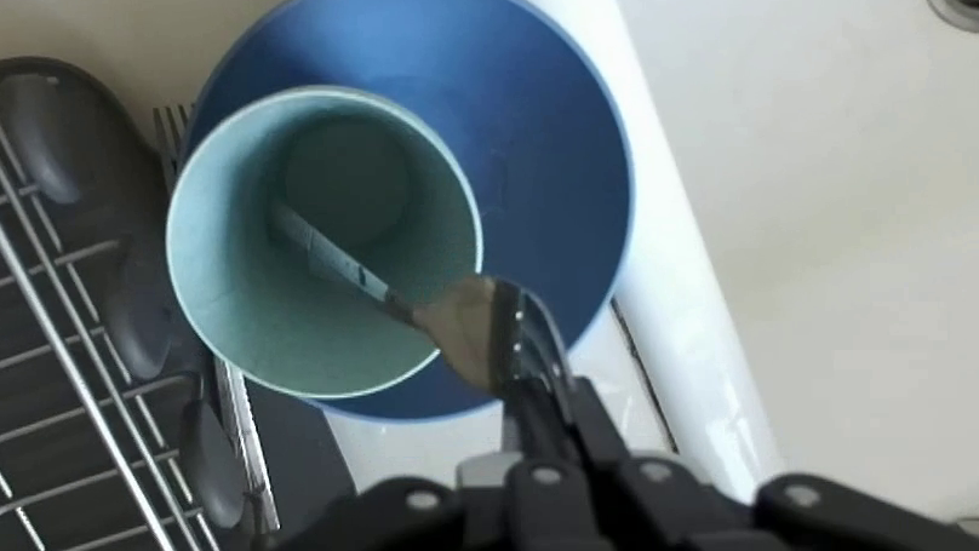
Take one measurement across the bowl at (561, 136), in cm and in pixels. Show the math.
Physical size ≈ 15.4 cm
Edges: (253, 25), (630, 215)
Apparent size = √((630 - 253)² + (215 - 25)²) = 422 px
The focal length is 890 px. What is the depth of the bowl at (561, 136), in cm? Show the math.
Depth = focal length · physical size / apparent size = 890 · 15.4 / 422 = 32.5 cm
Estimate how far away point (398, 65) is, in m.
0.36
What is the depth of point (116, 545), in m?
0.40
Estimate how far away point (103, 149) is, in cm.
34.8
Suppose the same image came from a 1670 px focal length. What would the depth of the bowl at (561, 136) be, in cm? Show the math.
Depth = focal length · physical size / apparent size = 1670 · 15.4 / 422 = 60.9 cm
